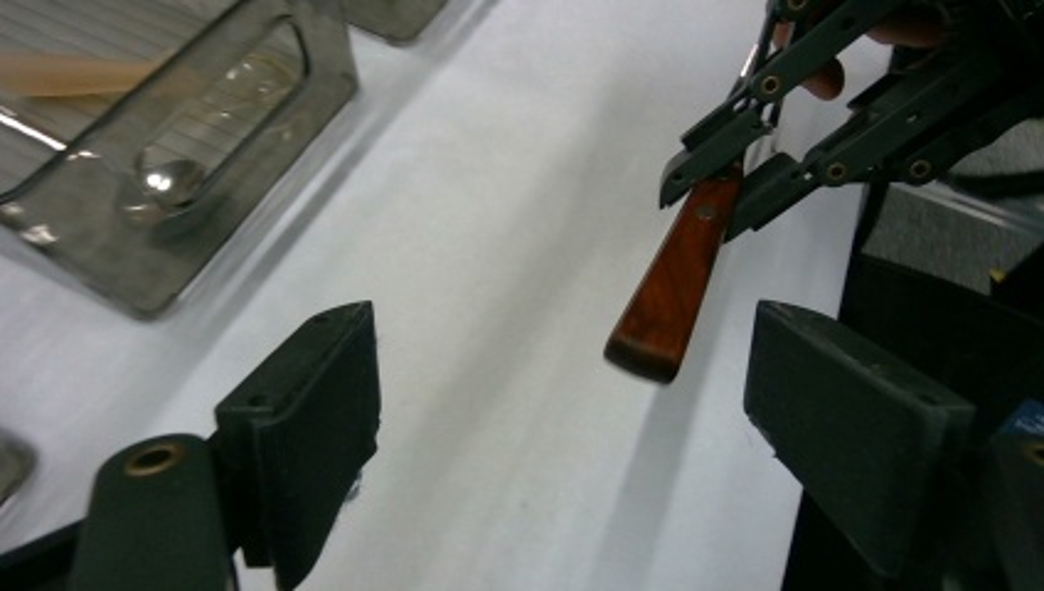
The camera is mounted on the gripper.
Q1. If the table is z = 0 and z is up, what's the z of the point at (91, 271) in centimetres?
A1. 3.8 cm.

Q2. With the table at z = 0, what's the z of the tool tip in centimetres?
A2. 9.2 cm.

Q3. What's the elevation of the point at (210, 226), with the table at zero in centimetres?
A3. 1.6 cm.

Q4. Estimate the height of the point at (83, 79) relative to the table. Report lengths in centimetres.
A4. 1.7 cm.

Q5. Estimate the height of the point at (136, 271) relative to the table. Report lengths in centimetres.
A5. 2.7 cm.

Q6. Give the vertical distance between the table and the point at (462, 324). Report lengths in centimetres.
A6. 0.0 cm.

